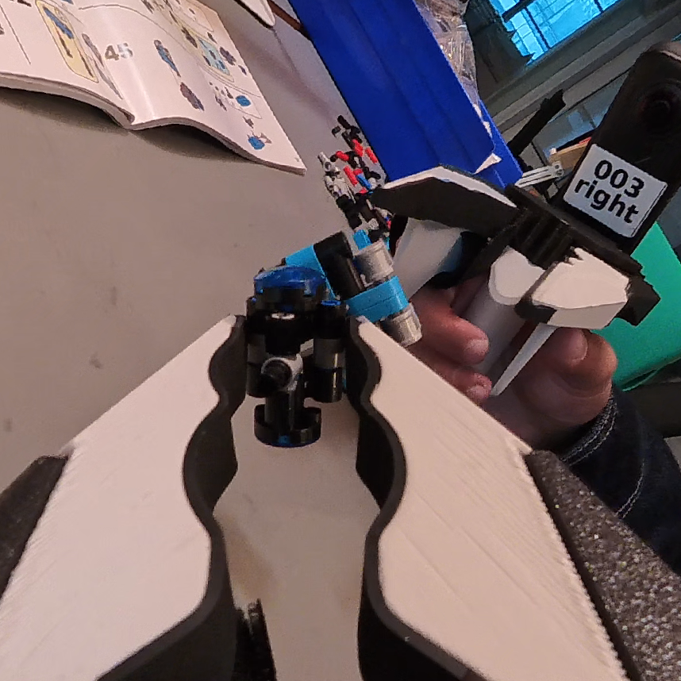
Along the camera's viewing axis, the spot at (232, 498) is 0.21 meters out.
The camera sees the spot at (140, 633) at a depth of 0.07 meters.
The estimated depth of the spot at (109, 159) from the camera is 0.25 meters.
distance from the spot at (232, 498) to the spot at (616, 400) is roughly 0.26 meters
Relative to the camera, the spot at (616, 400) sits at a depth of 0.38 meters.
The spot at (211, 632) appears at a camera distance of 0.07 meters.
